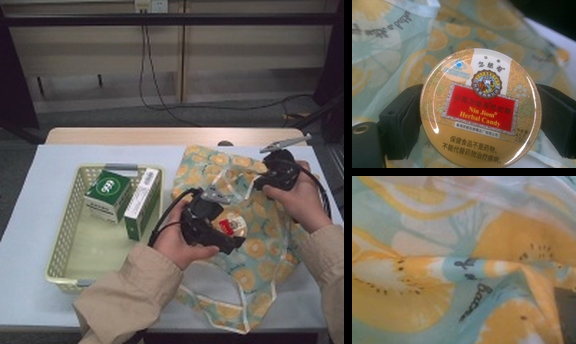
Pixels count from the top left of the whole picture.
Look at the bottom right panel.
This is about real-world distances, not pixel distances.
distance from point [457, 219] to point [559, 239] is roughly 2 inches
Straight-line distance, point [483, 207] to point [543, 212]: 1 inch.
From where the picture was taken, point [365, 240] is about 6 inches away.
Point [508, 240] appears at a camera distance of 6 inches.
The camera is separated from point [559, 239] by 6 inches.
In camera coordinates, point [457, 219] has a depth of 6 inches.
